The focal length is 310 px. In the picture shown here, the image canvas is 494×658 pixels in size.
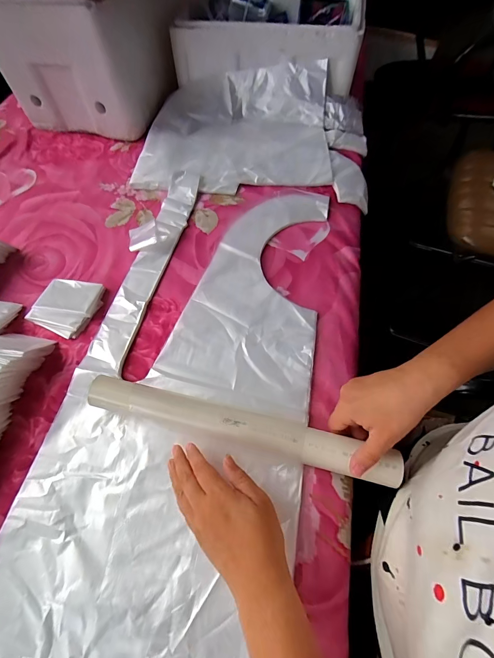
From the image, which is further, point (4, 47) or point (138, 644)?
point (4, 47)

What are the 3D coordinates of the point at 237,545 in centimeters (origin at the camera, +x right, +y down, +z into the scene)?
(-0.9, 18.4, 27.1)

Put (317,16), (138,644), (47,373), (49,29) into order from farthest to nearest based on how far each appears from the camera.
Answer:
(317,16)
(49,29)
(47,373)
(138,644)

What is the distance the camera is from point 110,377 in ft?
1.255

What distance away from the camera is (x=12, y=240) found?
0.522 metres

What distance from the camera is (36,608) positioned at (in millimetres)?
302

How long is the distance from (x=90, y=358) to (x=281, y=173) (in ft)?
1.577

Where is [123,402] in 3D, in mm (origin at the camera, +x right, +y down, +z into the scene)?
(-149, 88, 367)

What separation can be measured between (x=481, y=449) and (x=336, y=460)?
0.139 meters

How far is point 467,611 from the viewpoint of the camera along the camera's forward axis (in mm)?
192

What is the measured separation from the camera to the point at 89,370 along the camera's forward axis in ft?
1.325

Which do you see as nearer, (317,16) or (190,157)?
(190,157)

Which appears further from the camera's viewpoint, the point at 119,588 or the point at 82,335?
the point at 82,335

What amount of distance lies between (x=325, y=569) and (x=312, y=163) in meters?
0.634

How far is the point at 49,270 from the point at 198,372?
0.319 m

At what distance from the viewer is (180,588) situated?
1.012ft

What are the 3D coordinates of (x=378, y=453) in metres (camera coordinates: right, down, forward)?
(0.129, 0.122, 0.320)

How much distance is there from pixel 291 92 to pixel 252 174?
216mm

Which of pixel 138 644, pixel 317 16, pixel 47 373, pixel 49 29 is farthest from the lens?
pixel 317 16

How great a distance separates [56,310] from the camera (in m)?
0.436

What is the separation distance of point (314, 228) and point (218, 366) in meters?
0.303

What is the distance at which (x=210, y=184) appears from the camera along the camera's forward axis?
583 millimetres

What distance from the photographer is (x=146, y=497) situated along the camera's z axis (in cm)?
34.8
